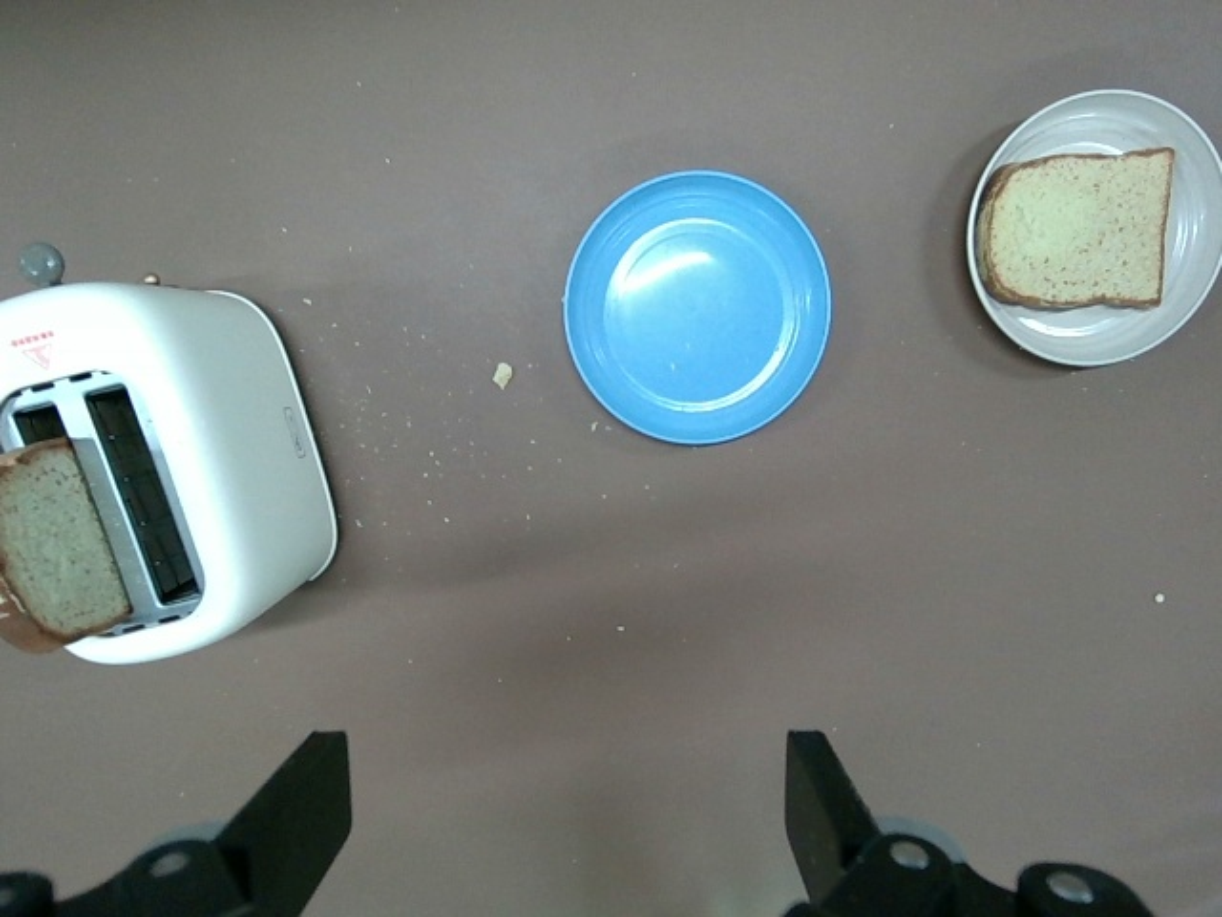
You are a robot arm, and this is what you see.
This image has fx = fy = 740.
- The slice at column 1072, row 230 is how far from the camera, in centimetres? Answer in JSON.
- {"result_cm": 54.7}
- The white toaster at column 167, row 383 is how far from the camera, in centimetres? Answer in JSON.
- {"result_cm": 41.3}
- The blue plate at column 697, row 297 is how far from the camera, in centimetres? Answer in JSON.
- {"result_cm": 56.1}
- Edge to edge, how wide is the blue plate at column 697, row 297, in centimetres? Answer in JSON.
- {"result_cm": 19.9}
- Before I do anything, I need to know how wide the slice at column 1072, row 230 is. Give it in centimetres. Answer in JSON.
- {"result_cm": 13.8}
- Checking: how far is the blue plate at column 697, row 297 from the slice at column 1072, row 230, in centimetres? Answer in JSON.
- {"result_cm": 28.2}
